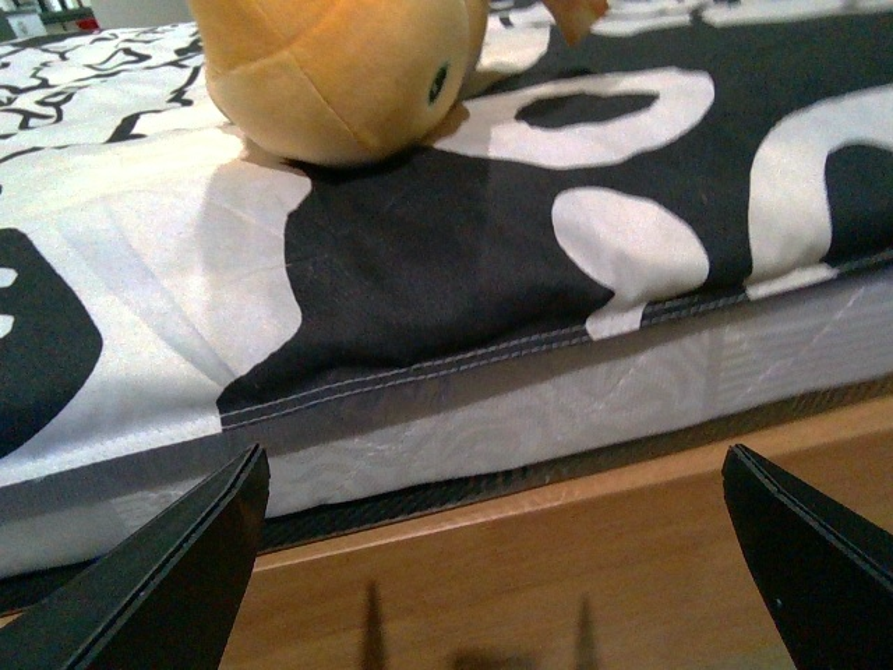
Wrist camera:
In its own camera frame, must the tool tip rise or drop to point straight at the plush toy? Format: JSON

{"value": "up"}

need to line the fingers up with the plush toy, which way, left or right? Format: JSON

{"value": "left"}

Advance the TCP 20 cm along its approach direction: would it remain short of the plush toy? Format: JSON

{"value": false}

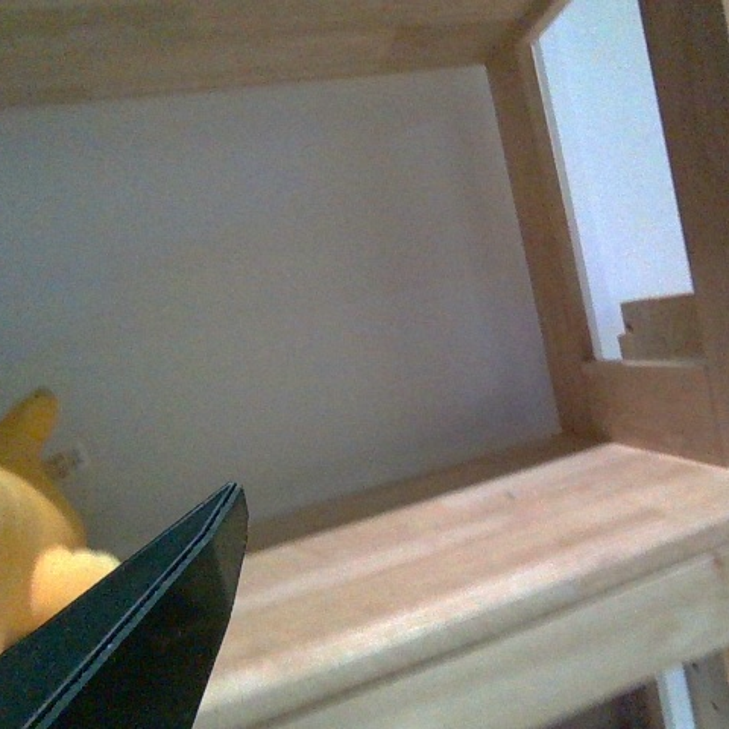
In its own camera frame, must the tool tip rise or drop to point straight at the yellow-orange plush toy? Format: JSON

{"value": "down"}

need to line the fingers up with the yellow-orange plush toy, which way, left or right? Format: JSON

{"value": "left"}

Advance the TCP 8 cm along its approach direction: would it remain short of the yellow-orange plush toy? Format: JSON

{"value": true}

